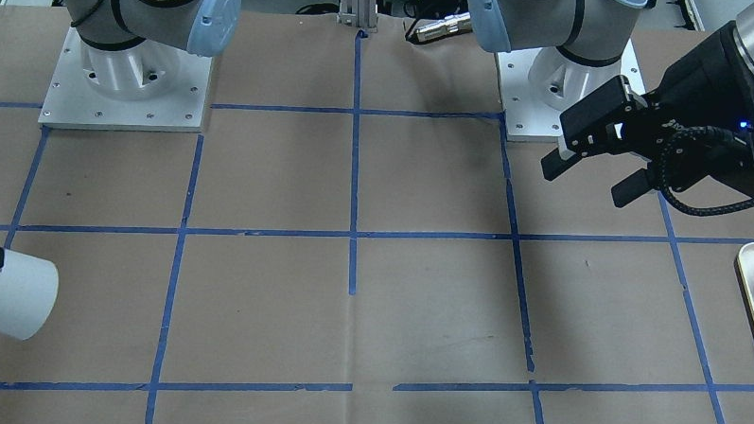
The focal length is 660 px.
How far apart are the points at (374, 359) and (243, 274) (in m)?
0.227
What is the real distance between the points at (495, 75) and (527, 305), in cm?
44.8
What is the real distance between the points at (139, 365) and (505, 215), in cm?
55.9
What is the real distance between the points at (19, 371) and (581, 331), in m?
0.737
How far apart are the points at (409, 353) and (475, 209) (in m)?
0.260
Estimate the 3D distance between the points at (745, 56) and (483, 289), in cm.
52.6
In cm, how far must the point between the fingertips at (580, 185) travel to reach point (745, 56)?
17.4
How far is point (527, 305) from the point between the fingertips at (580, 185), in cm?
35.3
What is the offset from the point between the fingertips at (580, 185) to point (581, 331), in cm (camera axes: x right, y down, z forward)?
8.5, 15.2, 31.3
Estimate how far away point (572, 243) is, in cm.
98.2
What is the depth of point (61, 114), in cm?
104.0
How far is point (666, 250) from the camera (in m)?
0.982
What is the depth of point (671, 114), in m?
0.495
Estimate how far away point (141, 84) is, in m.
1.056
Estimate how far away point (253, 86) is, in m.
1.105
